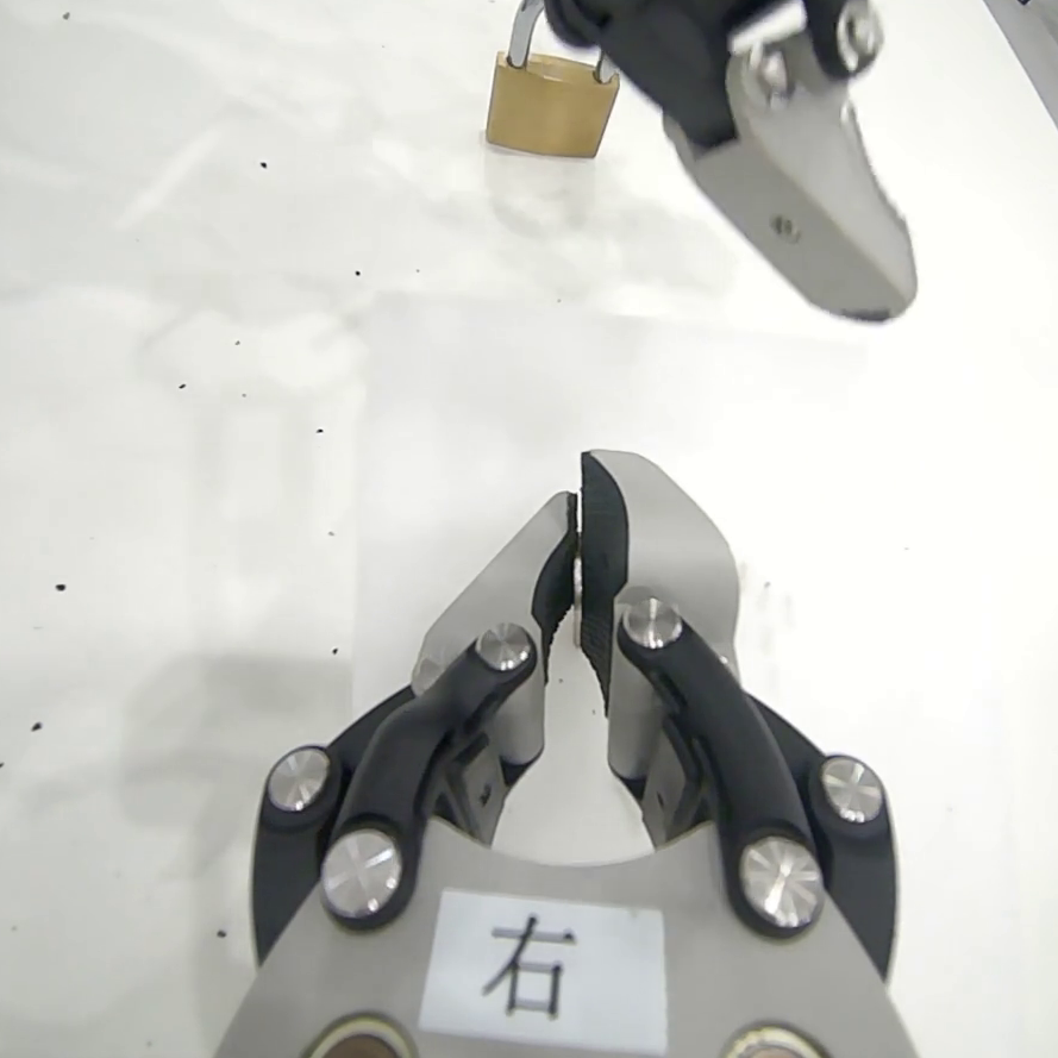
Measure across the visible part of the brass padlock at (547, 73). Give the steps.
Physical size: about 4.4 cm
Edges: (497, 61), (617, 91)
Size in the image = sqrt((617 - 497)^2 + (91 - 61)^2) = 124 px
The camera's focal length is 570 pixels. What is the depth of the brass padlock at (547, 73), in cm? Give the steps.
Distance = focal length * physical size / size in the image = 570 * 4.4 / 124 = 20.2 cm
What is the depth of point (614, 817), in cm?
15.3
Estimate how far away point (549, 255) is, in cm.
20.8
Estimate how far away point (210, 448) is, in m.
0.159
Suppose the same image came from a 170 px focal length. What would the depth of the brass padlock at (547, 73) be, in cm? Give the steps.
Distance = focal length * physical size / size in the image = 170 * 4.4 / 124 = 6.0 cm
